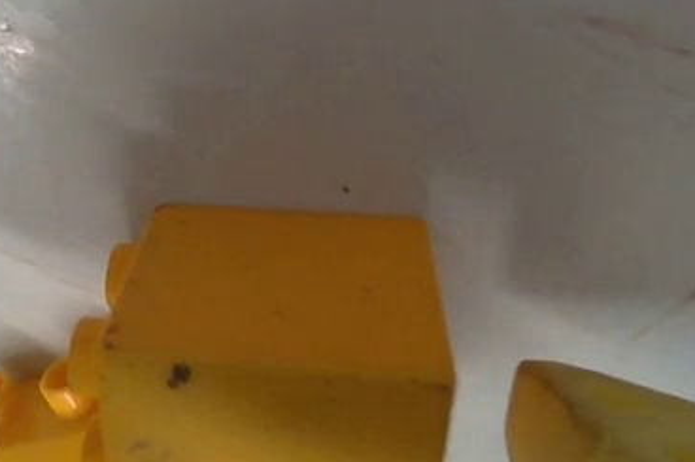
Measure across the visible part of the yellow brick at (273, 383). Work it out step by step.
Real span ≈ 3.7 cm
Edge pixels: (101, 367), (450, 400)
Apparent span = √((450 − 101)² + (400 − 367)²) = 351 px
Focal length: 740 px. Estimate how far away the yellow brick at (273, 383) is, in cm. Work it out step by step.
Distance = focal length × real span ÷ apparent span = 740 × 3.7 ÷ 351 = 7.8 cm
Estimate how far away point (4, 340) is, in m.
0.12
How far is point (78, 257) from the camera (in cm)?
11.4
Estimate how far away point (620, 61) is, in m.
0.09
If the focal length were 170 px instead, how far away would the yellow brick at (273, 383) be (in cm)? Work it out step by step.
Distance = focal length × real span ÷ apparent span = 170 × 3.7 ÷ 351 = 1.8 cm
